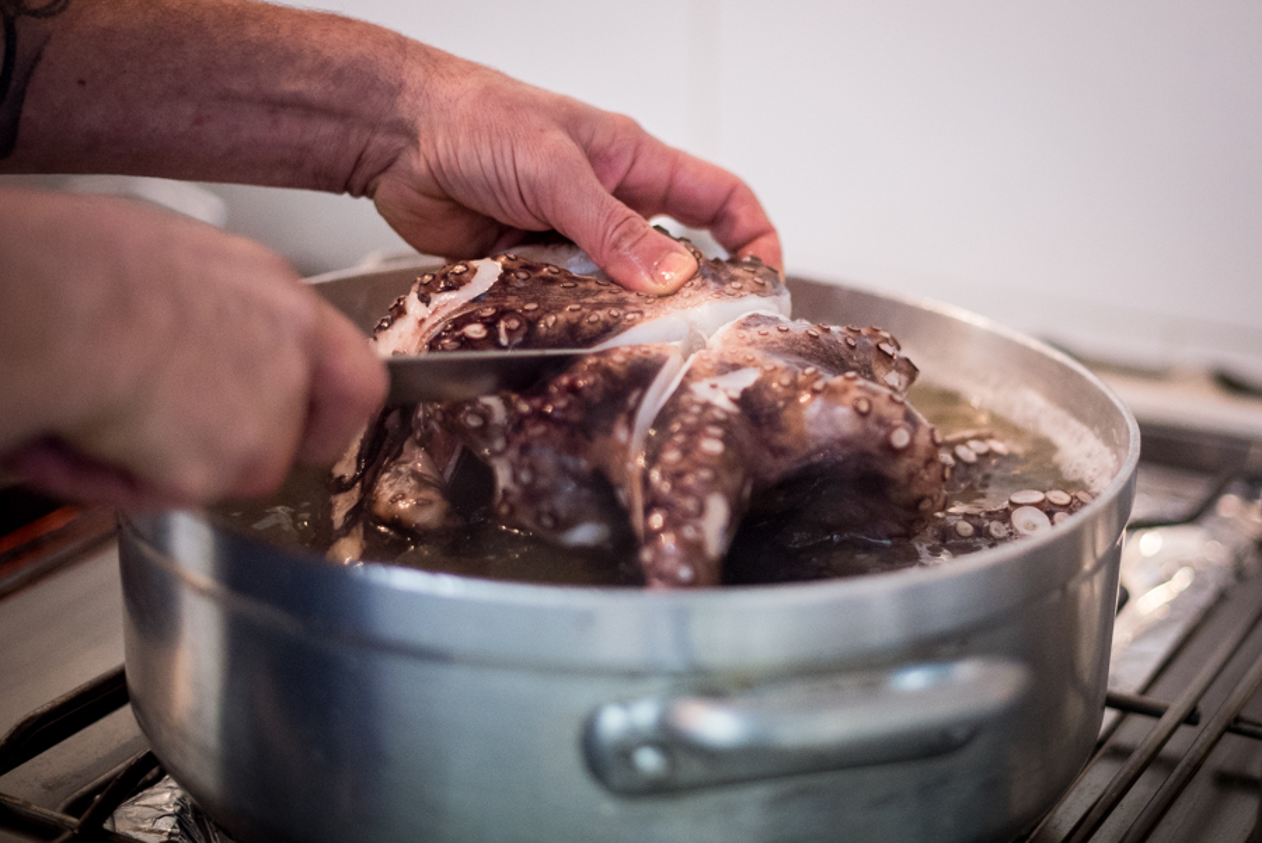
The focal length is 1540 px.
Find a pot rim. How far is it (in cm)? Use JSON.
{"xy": [661, 609], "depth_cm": 51.3}
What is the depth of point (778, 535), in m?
0.678
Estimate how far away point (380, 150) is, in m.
0.876
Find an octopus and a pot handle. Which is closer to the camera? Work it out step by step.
Octopus: pixel (644, 417), depth ≈ 63.7 cm
Pot handle: pixel (798, 724), depth ≈ 51.2 cm
Compare the depths: 51.2 < 63.7
Answer: pot handle
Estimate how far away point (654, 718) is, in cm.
51.9
